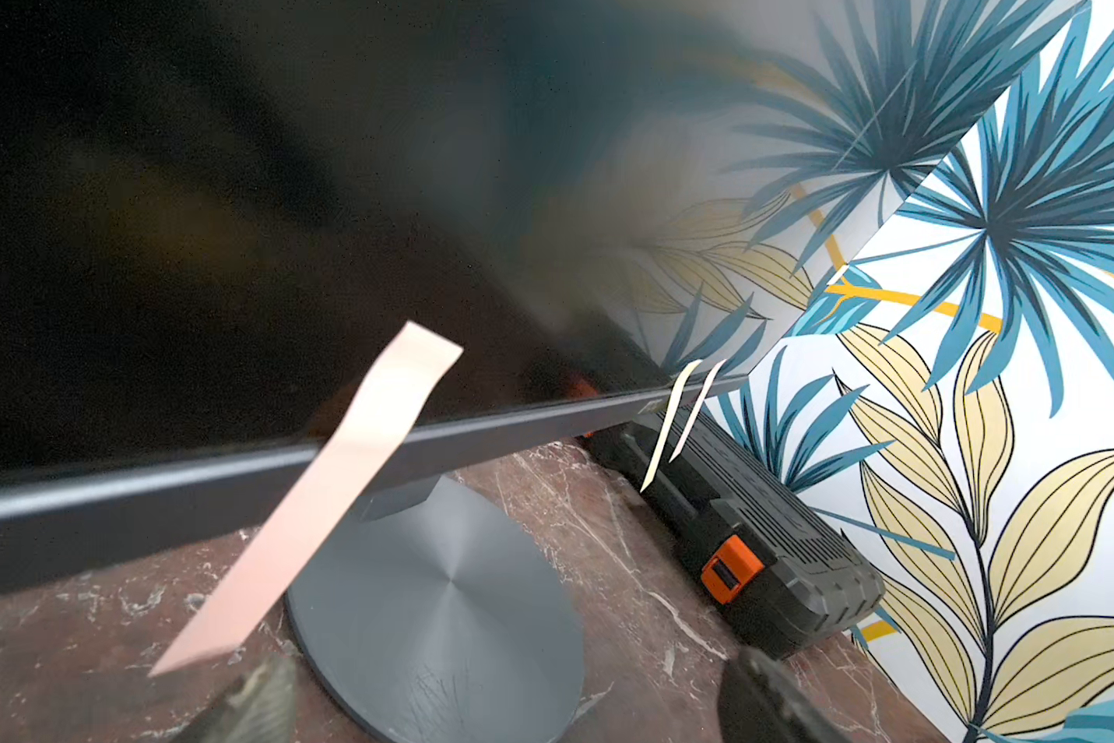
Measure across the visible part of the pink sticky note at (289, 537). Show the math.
True size ≈ 7.1 cm
Opposite edges: (200, 661), (436, 335)
Size in pixels = √((436 - 200)² + (661 - 335)²) = 402 px
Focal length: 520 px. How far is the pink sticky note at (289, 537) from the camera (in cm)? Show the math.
Depth = focal length · true size / size in pixels = 520 · 7.1 / 402 = 9.2 cm
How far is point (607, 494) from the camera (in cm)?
58.4
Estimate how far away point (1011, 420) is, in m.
0.598
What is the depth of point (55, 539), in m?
0.062
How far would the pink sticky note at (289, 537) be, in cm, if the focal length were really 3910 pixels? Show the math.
Depth = focal length · true size / size in pixels = 3910 · 7.1 / 402 = 69.1 cm
